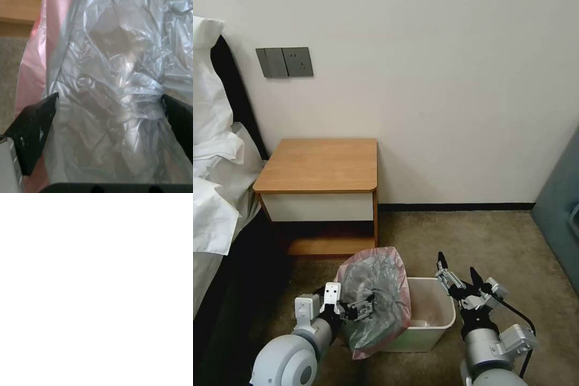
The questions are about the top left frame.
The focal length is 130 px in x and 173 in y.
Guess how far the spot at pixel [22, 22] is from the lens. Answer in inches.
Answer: 14.2 in
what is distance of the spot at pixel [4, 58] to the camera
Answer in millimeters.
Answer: 373 mm
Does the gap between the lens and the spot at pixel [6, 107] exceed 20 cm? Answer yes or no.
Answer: Yes
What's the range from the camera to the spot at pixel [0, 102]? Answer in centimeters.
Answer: 33.8 cm
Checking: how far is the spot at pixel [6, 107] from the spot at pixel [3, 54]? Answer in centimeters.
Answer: 12.2 cm
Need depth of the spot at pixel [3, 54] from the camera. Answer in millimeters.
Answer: 374 mm
